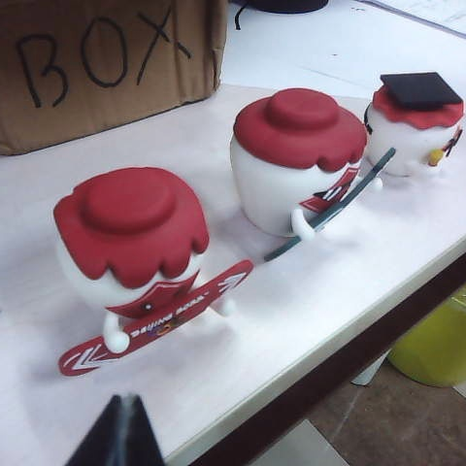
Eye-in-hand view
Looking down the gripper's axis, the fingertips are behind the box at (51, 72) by 9.4 inches.
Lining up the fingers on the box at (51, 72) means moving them 2.8 inches left and 1.2 inches up.
